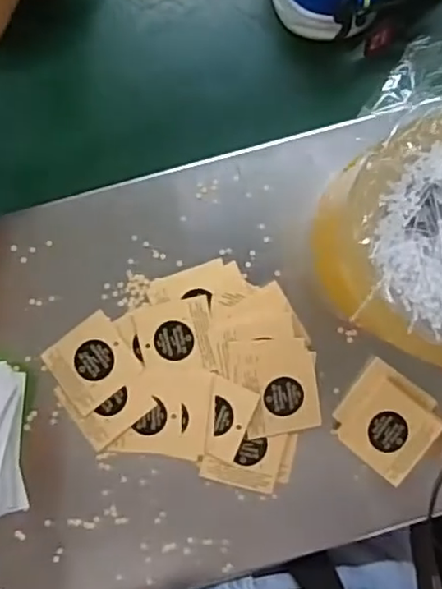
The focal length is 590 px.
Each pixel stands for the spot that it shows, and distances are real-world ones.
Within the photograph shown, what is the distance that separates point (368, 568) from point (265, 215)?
0.846 ft

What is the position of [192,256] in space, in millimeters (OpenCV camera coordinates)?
(-17, -23, 349)

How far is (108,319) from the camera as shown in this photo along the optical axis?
348 millimetres

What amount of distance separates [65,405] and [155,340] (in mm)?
64

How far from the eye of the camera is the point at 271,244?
349 mm

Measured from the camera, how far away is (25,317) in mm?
350

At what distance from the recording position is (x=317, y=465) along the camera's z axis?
496 mm

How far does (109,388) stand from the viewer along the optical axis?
0.348m

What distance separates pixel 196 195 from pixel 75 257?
3.14 inches

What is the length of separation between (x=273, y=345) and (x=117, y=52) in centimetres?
21.0

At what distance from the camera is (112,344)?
348 millimetres

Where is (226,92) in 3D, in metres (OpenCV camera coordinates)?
(0.003, -0.133, 0.375)

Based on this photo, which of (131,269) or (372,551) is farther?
(372,551)

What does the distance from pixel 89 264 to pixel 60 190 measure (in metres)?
0.059

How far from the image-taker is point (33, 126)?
36.3 centimetres

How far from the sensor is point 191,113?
1.242 ft

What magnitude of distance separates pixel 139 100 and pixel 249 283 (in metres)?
0.142

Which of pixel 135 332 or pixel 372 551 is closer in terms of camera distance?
pixel 135 332

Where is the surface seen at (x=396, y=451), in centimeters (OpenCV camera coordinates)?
(10.1, 8.9, 34.7)

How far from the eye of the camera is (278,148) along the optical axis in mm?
344
